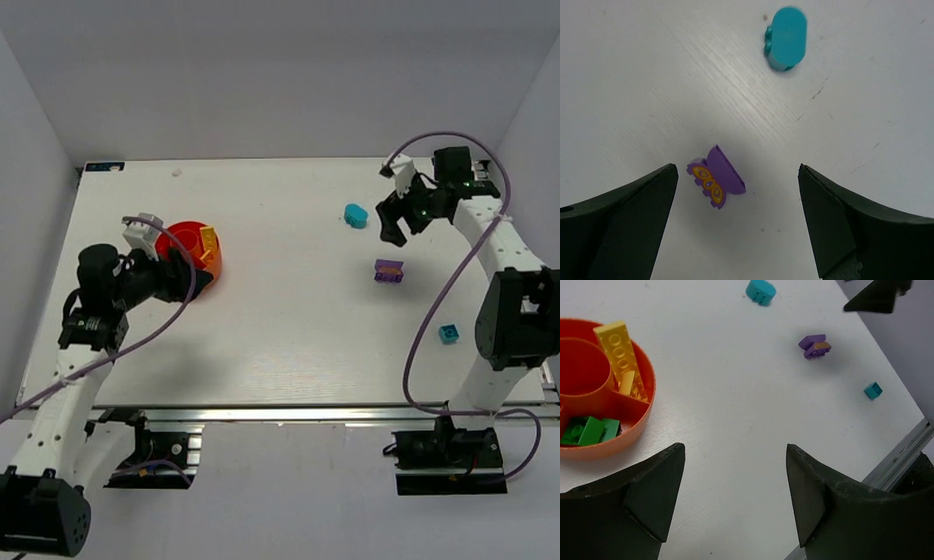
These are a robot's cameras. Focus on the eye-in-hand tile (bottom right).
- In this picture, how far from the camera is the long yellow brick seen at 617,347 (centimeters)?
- Roughly 25.9 centimeters
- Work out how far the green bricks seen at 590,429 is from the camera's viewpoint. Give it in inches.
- Roughly 9.2 inches
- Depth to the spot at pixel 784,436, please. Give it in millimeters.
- Roughly 436 millimeters
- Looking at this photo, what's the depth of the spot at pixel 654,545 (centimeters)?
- Roughly 10.2 centimeters
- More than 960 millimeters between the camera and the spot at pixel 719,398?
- No
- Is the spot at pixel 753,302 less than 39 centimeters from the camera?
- No
